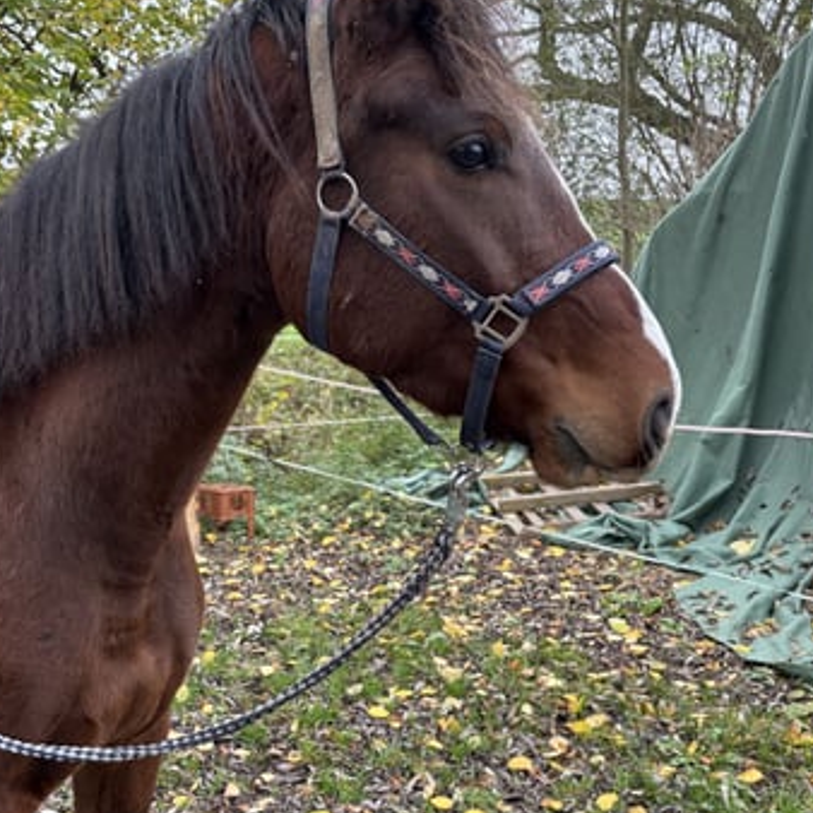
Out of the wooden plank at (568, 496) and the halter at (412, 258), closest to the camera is the halter.
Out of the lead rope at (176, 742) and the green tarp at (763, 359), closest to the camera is the lead rope.
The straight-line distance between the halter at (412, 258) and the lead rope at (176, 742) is 0.60 m.
